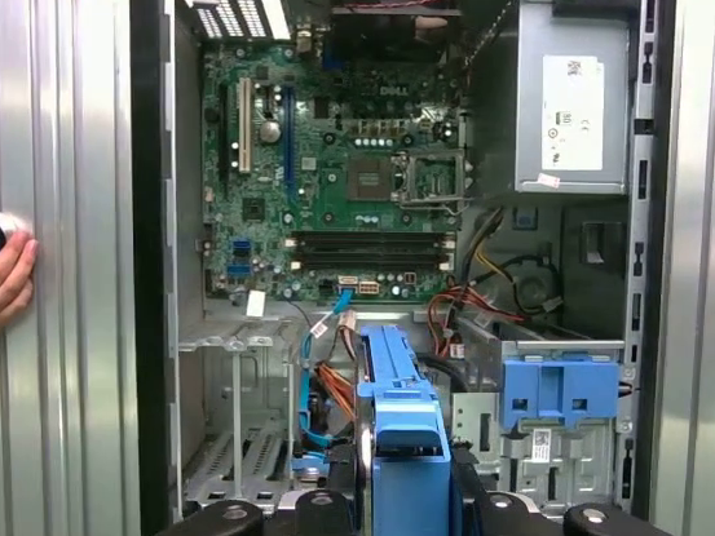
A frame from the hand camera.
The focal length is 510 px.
the surface at (599, 181)-the disk seen at (398, 450) closer to camera: disk seen at (398, 450)
less depth (the surface at (146, 522) vs the surface at (97, 244)): surface at (146, 522)
the surface at (587, 97) depth from viewpoint (inches): 14
depth to the surface at (164, 220) (inches): 13
distance camera to the surface at (238, 258) (inches): 19
the surface at (585, 233) distance to camera (inches): 14
